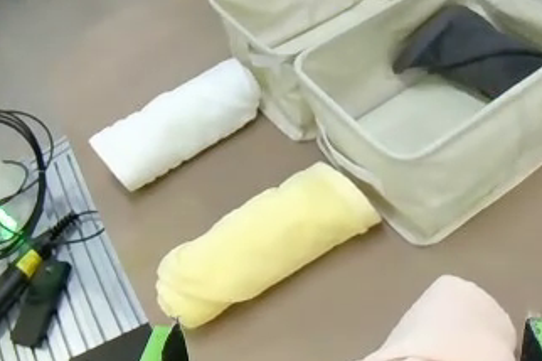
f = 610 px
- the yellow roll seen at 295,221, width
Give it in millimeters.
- ~84 millimeters
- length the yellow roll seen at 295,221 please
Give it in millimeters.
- ~228 millimeters
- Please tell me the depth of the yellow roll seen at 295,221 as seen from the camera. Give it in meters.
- ~0.596 meters
